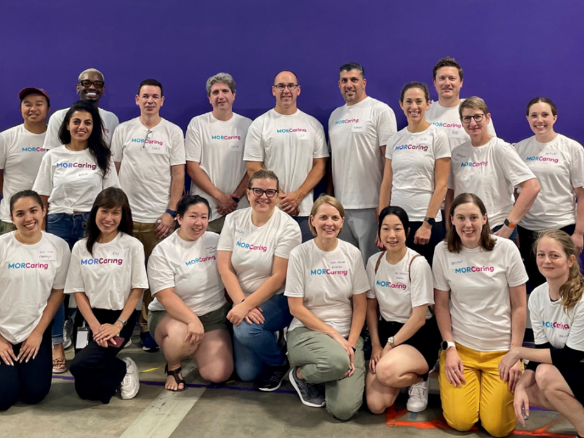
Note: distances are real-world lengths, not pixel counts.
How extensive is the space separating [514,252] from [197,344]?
1.98 metres

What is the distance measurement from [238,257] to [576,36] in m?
3.17

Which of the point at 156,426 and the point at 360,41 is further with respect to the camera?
the point at 360,41

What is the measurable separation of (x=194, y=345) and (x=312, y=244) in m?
0.98

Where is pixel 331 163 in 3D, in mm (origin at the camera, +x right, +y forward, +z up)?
(307, 4227, 429)

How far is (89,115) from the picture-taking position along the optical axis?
12.3 feet

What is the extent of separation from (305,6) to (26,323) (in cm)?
322

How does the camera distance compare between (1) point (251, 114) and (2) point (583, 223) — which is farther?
(1) point (251, 114)

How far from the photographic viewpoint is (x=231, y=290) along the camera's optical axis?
3.49m

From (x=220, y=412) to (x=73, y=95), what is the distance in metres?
3.25

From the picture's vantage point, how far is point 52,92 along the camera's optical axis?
4.92m

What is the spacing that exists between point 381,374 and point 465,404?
1.54 feet

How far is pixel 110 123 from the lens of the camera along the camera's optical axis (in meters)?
4.45

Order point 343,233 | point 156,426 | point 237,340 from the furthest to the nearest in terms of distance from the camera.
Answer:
point 343,233 > point 237,340 > point 156,426

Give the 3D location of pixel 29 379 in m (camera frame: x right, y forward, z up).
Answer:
(-1.52, 3.18, -0.93)

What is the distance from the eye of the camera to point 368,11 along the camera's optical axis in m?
4.51

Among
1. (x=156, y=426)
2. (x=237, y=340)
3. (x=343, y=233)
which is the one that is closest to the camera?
(x=156, y=426)

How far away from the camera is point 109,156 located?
12.7 ft

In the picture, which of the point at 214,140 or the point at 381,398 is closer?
the point at 381,398

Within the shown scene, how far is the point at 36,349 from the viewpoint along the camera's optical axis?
10.6ft

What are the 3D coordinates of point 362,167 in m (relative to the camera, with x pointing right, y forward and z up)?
(0.52, 4.06, 0.38)

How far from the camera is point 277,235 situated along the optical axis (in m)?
3.57

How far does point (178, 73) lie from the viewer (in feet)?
15.6
